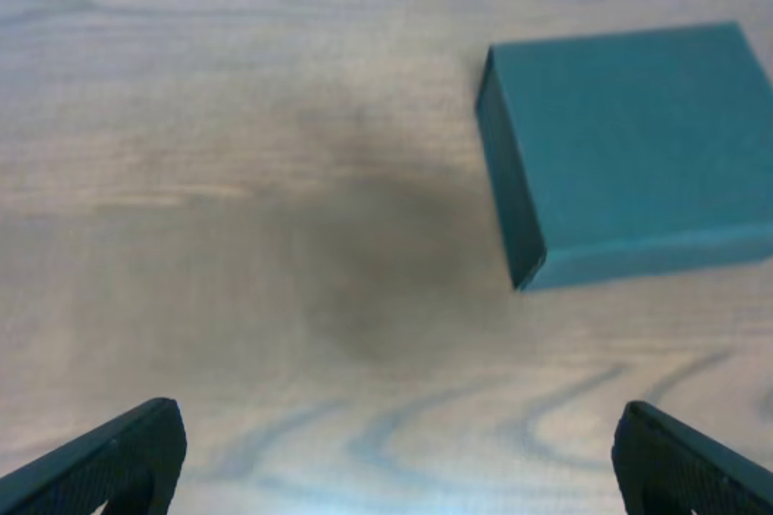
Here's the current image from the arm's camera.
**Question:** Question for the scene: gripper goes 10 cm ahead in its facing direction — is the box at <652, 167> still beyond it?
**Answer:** yes

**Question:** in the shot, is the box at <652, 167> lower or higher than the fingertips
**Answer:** higher

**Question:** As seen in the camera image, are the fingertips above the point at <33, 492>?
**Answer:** yes

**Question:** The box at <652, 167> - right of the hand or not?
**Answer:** yes

